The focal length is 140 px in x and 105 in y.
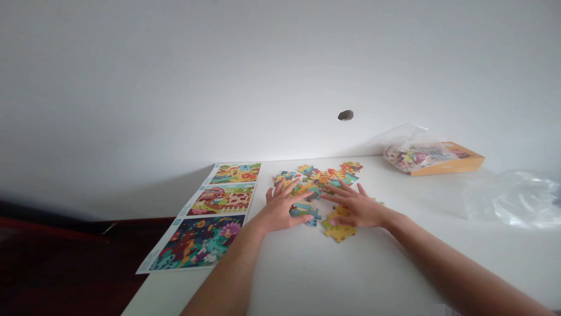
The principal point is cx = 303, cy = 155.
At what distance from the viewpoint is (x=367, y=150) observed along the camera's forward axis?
505 millimetres

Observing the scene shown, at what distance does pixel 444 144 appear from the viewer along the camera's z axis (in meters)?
0.471

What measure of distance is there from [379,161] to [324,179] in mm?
225

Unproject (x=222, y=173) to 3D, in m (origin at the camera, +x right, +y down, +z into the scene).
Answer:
(-0.283, 0.082, 0.475)

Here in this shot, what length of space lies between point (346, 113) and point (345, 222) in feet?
1.190

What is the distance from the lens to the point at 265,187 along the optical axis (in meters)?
0.410

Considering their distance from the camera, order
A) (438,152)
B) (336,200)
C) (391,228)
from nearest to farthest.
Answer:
(391,228) → (336,200) → (438,152)

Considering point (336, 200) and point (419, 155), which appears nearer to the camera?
point (336, 200)

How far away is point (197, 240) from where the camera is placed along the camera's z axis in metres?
0.297

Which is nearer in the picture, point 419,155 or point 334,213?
point 334,213

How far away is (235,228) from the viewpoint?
12.35 inches

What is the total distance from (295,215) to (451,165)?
1.642ft

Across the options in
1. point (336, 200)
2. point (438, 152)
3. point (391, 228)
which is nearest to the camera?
point (391, 228)

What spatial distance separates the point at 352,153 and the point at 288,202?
14.35 inches

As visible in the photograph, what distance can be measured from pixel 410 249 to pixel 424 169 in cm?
30.7

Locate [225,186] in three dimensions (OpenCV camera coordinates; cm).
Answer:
(-24.3, 12.6, 42.2)

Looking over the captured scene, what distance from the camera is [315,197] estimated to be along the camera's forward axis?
377 millimetres

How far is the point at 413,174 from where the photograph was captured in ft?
1.386

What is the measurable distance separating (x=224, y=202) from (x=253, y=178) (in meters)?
0.118

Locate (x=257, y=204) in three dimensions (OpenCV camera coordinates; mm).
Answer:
(-124, 171, 363)

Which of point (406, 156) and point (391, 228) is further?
point (406, 156)

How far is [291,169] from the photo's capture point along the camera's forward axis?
47.5cm

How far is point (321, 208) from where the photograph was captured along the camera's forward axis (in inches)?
13.72
